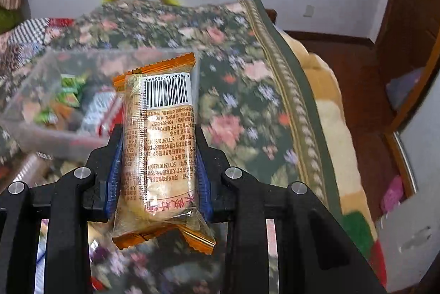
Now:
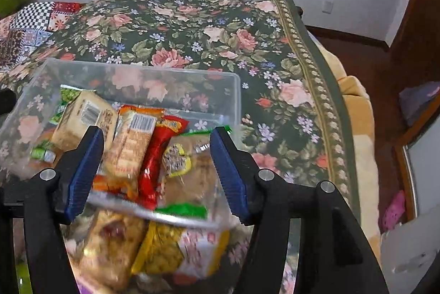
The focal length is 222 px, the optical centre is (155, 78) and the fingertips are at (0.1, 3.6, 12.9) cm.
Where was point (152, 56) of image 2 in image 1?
[135, 51]
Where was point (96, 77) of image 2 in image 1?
[88, 69]
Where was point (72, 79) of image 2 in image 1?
[68, 71]
